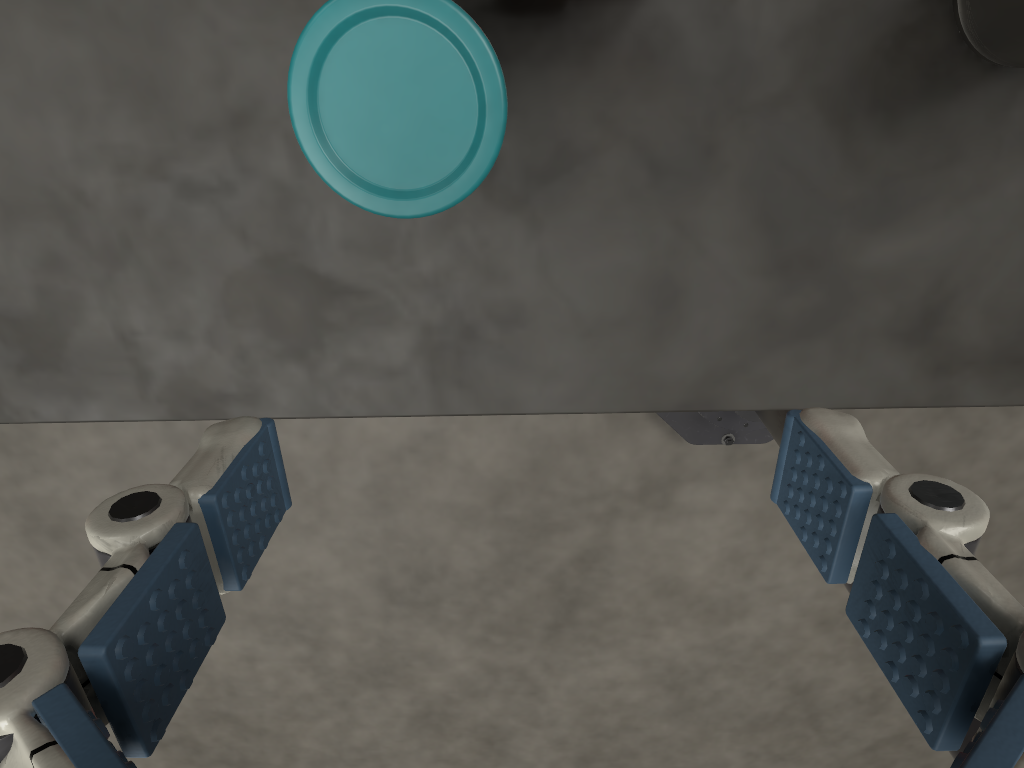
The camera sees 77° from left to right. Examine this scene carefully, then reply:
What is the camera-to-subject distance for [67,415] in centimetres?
27.6

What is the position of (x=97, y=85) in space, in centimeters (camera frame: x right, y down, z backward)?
(-14.1, -10.2, -21.8)

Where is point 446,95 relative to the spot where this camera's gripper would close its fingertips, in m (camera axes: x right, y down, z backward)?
(-0.019, -0.084, -0.014)

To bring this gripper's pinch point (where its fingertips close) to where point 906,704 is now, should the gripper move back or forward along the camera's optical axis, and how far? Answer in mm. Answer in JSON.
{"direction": "back", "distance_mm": 44}

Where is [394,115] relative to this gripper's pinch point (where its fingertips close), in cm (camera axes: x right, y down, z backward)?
(-3.2, -8.0, -1.6)

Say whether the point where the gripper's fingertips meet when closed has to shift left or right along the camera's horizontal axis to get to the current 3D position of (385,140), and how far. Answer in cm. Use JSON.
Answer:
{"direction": "left", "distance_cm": 3.5}

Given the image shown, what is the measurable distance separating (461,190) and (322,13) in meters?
0.049

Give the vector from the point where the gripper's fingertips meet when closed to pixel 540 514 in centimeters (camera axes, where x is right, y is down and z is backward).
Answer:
(5.7, 26.1, -122.1)

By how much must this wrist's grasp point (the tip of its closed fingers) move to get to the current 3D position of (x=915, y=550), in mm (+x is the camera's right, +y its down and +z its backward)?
(56, 9, 45)

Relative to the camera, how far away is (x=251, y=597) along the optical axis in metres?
1.468

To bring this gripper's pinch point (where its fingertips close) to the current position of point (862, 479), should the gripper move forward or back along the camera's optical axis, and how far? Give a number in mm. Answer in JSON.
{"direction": "back", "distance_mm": 29}

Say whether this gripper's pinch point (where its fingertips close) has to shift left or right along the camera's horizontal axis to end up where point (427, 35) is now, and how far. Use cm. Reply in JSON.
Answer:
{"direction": "left", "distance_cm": 2.3}

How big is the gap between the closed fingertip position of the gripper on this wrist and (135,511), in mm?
74

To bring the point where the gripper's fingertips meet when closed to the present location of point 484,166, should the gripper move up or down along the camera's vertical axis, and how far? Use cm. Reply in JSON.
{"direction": "up", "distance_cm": 6.9}

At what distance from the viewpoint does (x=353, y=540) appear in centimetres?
139.3

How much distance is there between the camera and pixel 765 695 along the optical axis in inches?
63.53

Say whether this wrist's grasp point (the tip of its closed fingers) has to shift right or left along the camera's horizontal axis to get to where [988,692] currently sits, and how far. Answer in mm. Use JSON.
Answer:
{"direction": "right", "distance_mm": 63}

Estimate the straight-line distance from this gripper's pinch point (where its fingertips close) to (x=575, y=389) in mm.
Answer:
134

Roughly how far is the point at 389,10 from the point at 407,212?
0.045m

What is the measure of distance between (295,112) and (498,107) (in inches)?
1.90
